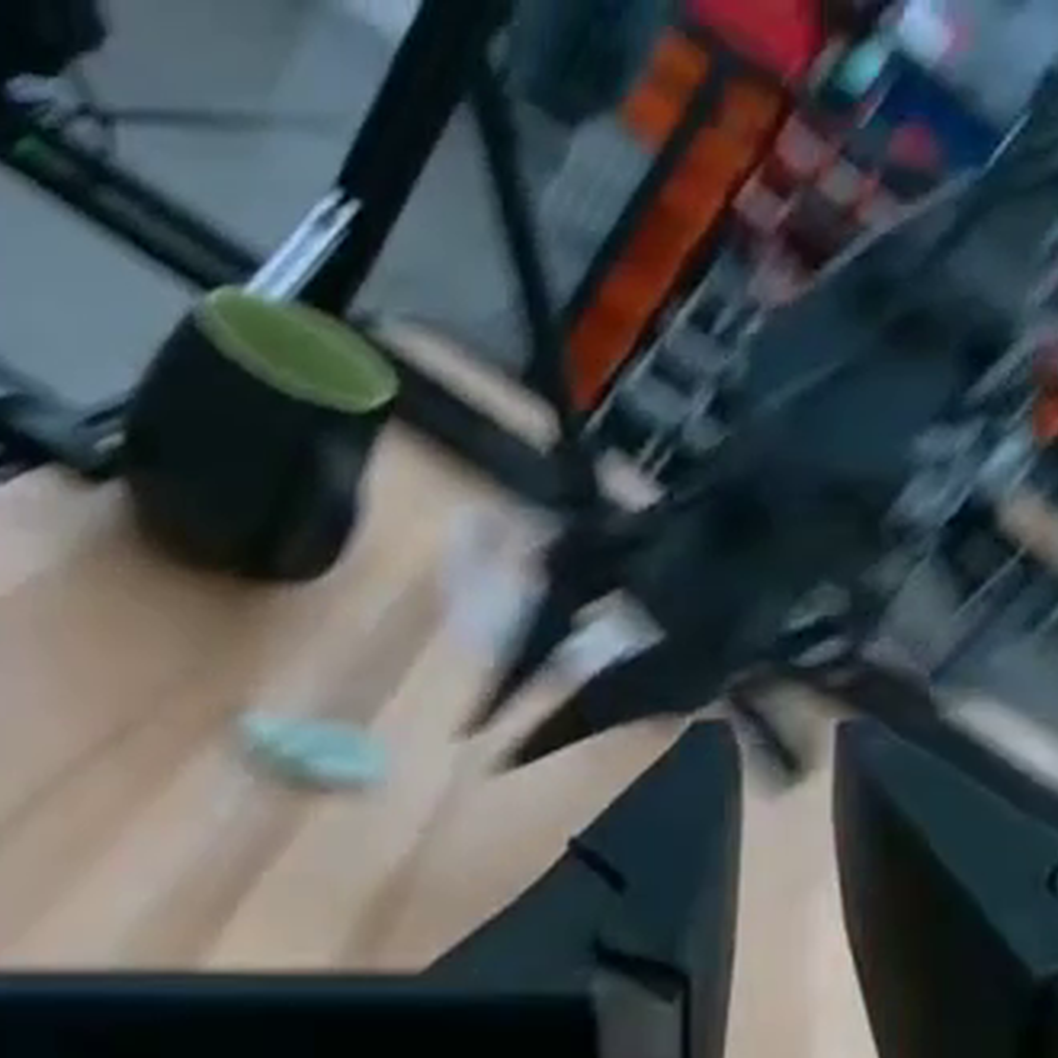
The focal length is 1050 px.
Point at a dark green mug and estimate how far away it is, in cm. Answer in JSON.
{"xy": [264, 395], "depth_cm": 42.5}
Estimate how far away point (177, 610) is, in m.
0.439
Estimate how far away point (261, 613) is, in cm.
47.0
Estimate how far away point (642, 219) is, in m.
2.633
